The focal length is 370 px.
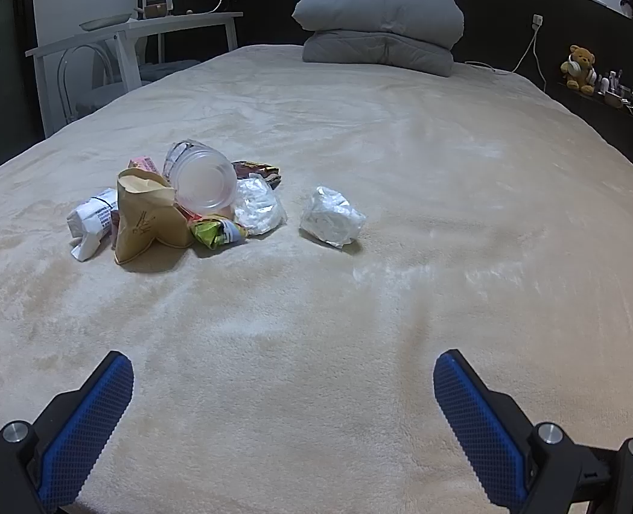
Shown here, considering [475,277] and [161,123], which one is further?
[161,123]

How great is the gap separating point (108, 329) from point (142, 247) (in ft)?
0.290

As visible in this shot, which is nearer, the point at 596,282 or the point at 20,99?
the point at 596,282

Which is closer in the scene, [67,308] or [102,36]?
[67,308]

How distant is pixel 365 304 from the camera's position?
27.5cm

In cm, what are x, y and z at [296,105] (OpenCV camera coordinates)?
(-3.7, -31.3, 72.0)

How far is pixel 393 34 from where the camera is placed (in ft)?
4.072

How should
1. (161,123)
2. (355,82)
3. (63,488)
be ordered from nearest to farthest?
(63,488)
(161,123)
(355,82)

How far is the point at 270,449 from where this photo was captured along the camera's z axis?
196mm

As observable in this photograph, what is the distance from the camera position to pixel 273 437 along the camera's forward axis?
0.660ft

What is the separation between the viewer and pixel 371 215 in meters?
0.378

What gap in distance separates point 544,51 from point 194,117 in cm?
182.5

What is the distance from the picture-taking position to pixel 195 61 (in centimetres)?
176.0

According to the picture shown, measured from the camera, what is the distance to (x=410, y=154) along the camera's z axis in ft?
1.669

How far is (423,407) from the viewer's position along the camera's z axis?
0.213 metres

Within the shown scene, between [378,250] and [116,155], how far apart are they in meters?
0.431

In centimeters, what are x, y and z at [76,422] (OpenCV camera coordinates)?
(-5.6, 4.0, 6.8)

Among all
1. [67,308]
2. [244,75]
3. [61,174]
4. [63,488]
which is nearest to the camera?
[63,488]

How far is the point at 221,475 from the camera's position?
7.26 inches

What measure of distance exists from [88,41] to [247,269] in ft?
4.107

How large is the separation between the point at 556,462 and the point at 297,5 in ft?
5.328

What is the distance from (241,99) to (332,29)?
80.8 centimetres

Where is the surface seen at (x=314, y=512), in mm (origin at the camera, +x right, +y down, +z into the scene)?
(2, 142, 171)
